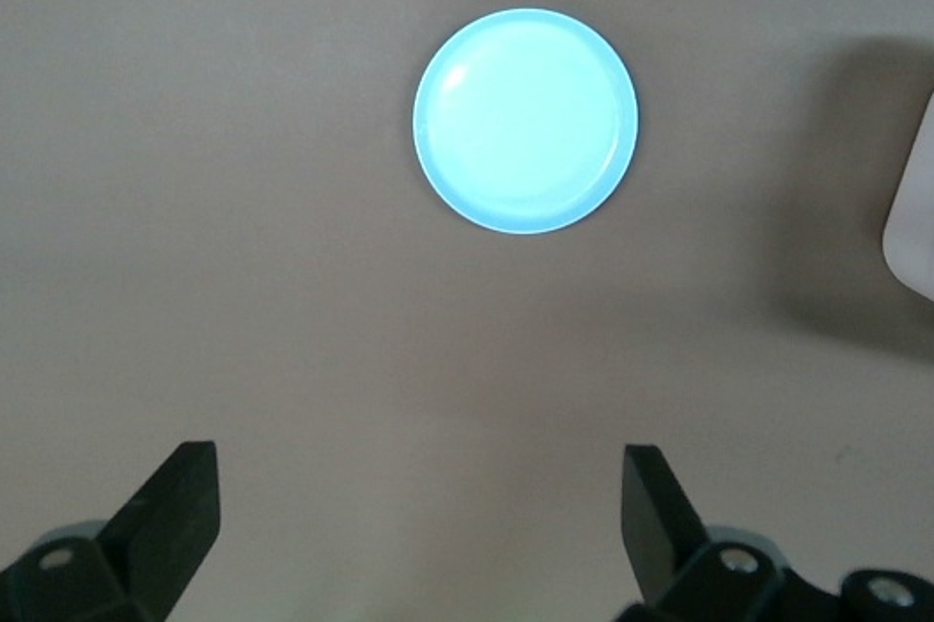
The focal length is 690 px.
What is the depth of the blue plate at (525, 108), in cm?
57.0
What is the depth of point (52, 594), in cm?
9.6
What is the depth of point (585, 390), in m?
0.624
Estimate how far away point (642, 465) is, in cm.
13.9
